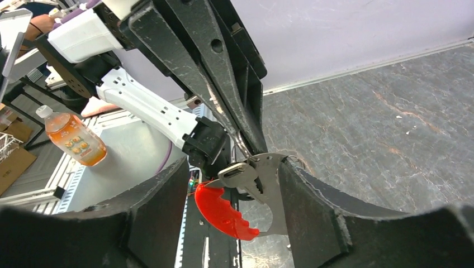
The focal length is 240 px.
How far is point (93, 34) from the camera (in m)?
0.325
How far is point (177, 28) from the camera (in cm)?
15.7
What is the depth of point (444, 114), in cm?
50.8
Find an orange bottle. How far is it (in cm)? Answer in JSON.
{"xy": [68, 132], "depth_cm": 61.8}
